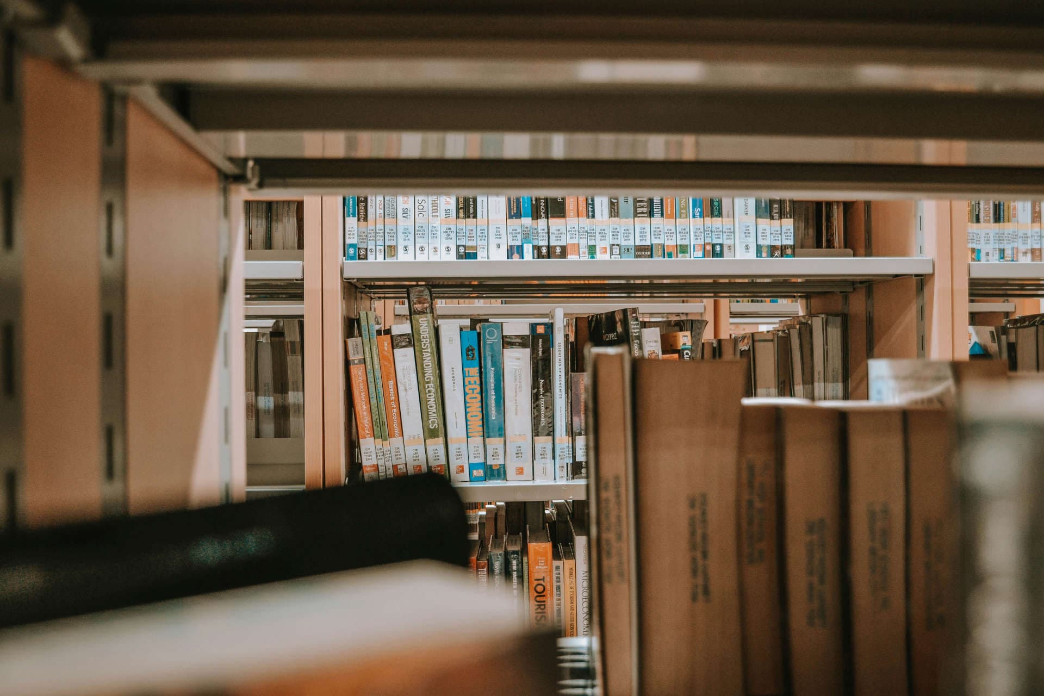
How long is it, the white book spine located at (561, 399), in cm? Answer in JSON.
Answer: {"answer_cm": 26.4}
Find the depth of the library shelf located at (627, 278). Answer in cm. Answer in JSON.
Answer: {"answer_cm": 107.3}
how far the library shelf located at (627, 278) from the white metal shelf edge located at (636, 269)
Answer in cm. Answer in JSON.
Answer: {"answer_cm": 4.6}
